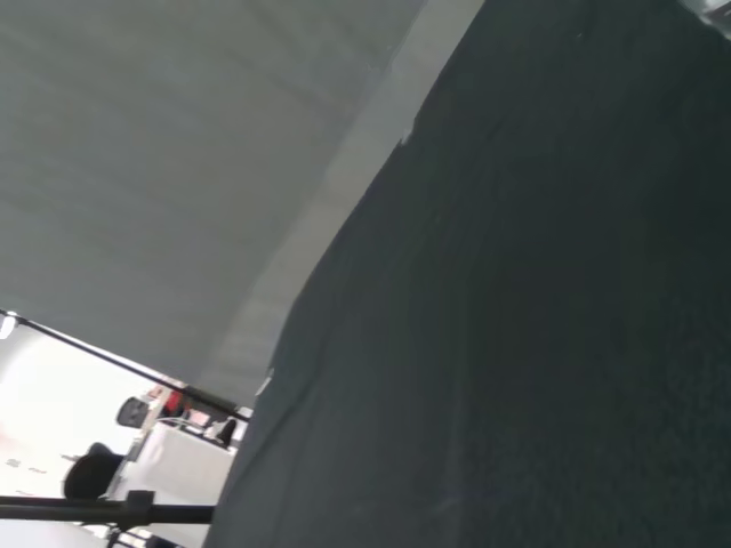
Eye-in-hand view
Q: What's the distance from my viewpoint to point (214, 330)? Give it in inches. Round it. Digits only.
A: 96
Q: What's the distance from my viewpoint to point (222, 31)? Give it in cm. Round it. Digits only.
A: 167
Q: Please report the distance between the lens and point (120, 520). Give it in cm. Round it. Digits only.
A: 75
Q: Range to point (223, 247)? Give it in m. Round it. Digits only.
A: 2.16
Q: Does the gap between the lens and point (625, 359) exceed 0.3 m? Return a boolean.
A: False
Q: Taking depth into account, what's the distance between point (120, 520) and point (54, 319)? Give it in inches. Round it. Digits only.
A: 74
